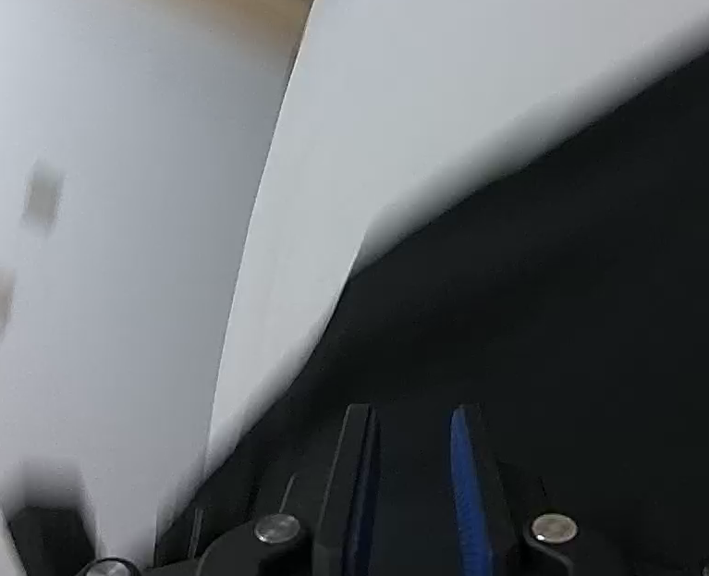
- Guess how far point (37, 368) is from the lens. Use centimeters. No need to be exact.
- 107 centimeters
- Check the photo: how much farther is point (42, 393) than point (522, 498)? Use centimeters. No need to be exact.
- 97 centimeters
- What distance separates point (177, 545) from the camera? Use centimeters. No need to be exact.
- 36 centimeters
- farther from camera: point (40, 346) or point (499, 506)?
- point (40, 346)
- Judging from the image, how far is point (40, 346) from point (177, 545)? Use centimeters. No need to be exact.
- 92 centimeters
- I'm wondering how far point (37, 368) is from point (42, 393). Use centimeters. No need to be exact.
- 6 centimeters
